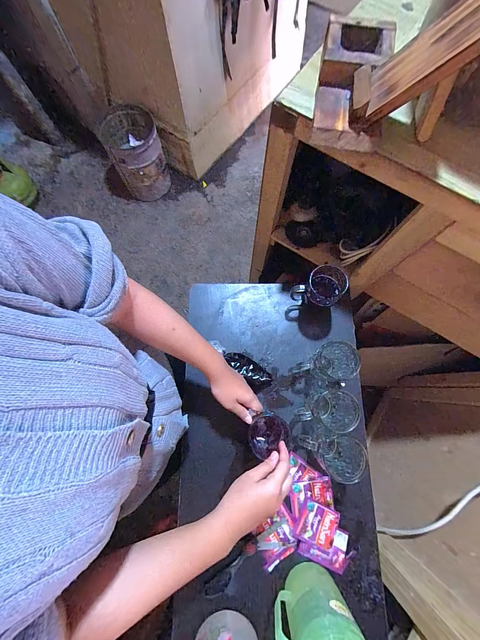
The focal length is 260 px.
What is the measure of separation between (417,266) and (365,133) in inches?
10.99

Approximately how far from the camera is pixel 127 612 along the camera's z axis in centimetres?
28.2

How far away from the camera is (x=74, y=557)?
19.2cm

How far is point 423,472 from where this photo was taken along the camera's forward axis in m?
0.772

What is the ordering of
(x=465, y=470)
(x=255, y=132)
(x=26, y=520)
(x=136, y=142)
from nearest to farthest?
(x=26, y=520) → (x=465, y=470) → (x=136, y=142) → (x=255, y=132)

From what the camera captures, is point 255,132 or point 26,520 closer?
point 26,520

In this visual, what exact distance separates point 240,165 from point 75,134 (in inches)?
35.04

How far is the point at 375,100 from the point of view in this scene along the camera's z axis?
35.7 centimetres

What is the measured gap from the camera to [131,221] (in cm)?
147.6

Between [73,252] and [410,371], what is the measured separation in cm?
112.5

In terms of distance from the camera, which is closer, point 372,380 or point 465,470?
point 465,470

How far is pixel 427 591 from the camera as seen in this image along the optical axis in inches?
22.25

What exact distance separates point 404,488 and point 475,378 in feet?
1.287

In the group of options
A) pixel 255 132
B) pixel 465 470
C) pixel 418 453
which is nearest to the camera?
pixel 465 470

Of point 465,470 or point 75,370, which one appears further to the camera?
point 465,470

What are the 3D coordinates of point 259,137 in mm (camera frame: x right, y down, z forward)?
(115, -1079, 1545)

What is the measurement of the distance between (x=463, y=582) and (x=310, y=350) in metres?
0.549

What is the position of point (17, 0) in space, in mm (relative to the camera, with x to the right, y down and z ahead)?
(-904, -1298, 1062)

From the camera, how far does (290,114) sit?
0.413 metres

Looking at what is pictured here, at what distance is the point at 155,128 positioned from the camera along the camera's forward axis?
127.0 cm

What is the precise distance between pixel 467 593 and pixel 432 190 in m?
0.760

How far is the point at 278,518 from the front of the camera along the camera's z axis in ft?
1.697

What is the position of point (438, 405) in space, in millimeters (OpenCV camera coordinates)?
(643, 276, 843)
